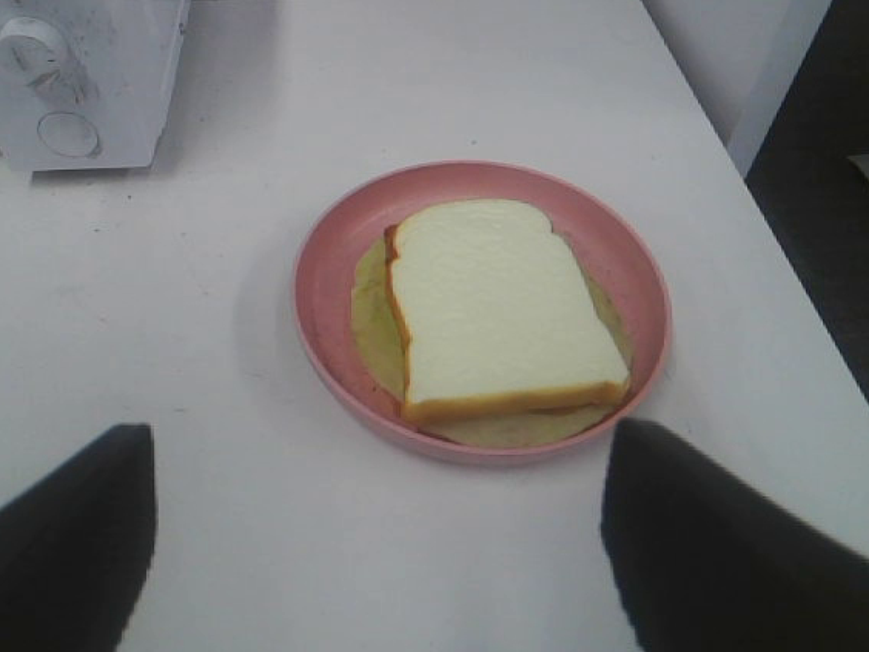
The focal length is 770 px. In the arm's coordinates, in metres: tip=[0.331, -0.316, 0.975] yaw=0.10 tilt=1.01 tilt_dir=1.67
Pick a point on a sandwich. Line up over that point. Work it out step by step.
Sandwich: at (499, 307)
Spot straight below the gripper: below the picture
Offset right in the picture ~ 0.067 m
Offset up in the picture ~ 0.174 m
Picture right, in the arm's axes = (cos(yaw), sin(yaw)) = (cos(0.10), sin(0.10)) = (0.995, 0.100)
Picture up, in the arm's axes = (-sin(yaw), cos(yaw)) = (-0.100, 0.995)
Move = offset right * picture right + offset up * picture up = 0.067 * (0.995, 0.100) + 0.174 * (-0.100, 0.995) = (0.049, 0.180) m
Target = tip + move = (0.331, -0.316) + (0.049, 0.180) = (0.380, -0.136) m
Distance to move = sqrt(0.049**2 + 0.180**2) = 0.187 m
Lined up already (within 0.02 m)? 0.187 >= 0.02, so no
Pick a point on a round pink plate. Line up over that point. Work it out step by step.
Round pink plate: at (325, 253)
Spot straight below the gripper: below the picture
Offset right in the picture ~ -0.025 m
Offset up in the picture ~ 0.239 m
Picture right, in the arm's axes = (cos(yaw), sin(yaw)) = (cos(0.10), sin(0.10)) = (0.995, 0.100)
Picture up, in the arm's axes = (-sin(yaw), cos(yaw)) = (-0.100, 0.995)
Move = offset right * picture right + offset up * picture up = -0.025 * (0.995, 0.100) + 0.239 * (-0.100, 0.995) = (-0.049, 0.235) m
Target = tip + move = (0.331, -0.316) + (-0.049, 0.235) = (0.282, -0.081) m
Distance to move = sqrt((-0.049)**2 + 0.235**2) = 0.240 m
Lined up already (within 0.02 m)? 0.240 >= 0.02, so no
